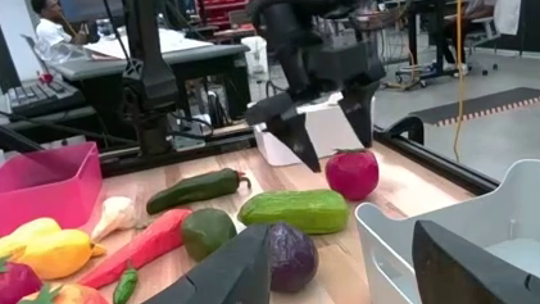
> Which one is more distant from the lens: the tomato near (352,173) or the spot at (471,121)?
the spot at (471,121)
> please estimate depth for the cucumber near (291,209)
approximately 44.1 cm
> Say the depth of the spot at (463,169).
approximately 52.4 cm
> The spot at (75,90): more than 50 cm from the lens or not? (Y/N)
Y
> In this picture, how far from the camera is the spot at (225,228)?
approximately 42.0 cm
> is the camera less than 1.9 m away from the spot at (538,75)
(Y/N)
N
